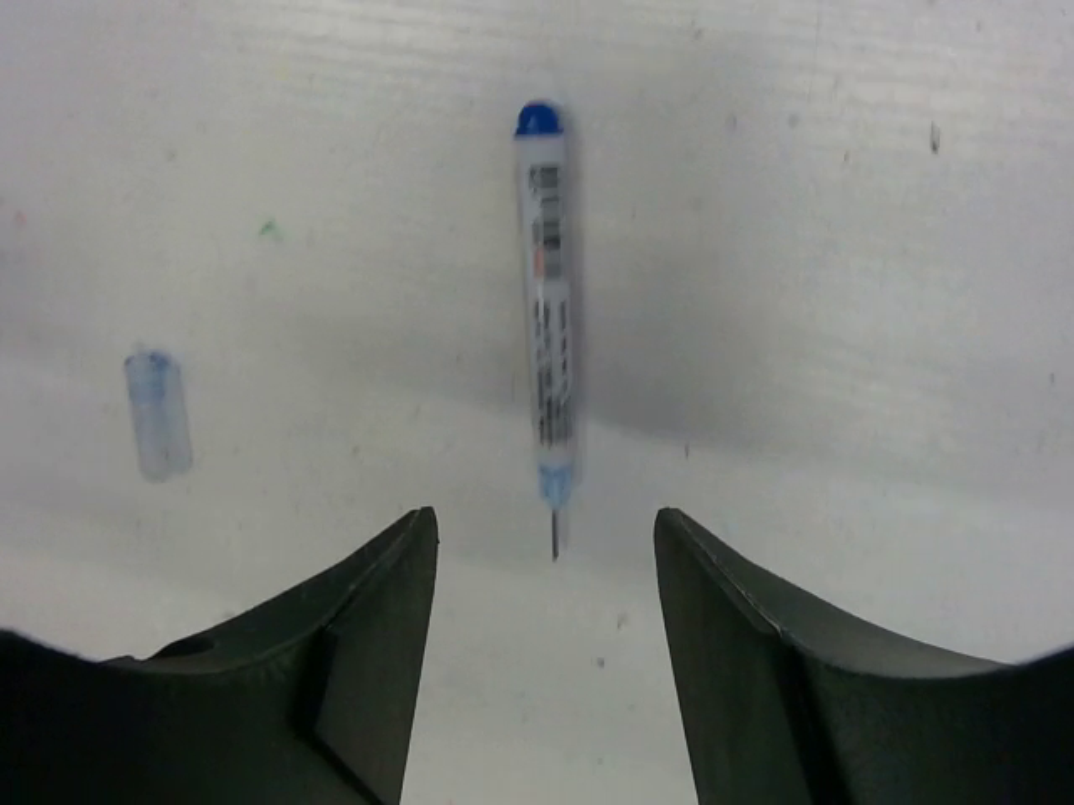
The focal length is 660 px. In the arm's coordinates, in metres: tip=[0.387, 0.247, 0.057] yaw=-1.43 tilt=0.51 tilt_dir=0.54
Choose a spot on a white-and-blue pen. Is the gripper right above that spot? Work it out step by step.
White-and-blue pen: at (539, 135)
Going straight down, the gripper lands at: (573, 429)
Error right in the image: about -0.008 m
Error up in the image: about 0.075 m
Image right, in the arm's axes = (cos(yaw), sin(yaw)) = (cos(-1.43), sin(-1.43)) = (0.140, -0.990)
Image up, in the arm's axes = (-sin(yaw), cos(yaw)) = (0.990, 0.140)
Move = error right * image right + error up * image up = -0.008 * (0.140, -0.990) + 0.075 * (0.990, 0.140) = (0.073, 0.018) m
Target = tip + move = (0.387, 0.247) + (0.073, 0.018) = (0.460, 0.265) m
Length of the move = sqrt(0.073^2 + 0.018^2) = 0.075 m
Lined up (within 0.02 m)? 0.075 >= 0.02, so no
